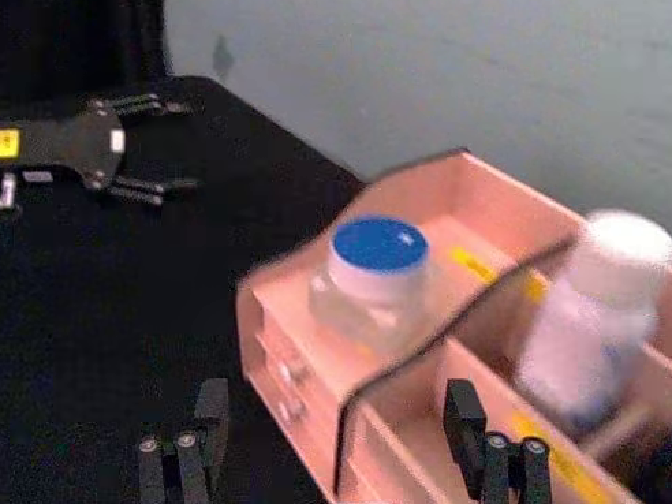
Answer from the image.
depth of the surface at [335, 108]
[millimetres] 632 millimetres.
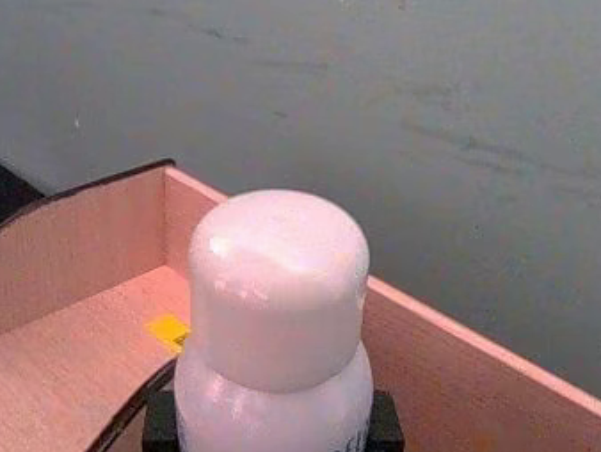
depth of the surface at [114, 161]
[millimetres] 505 millimetres.
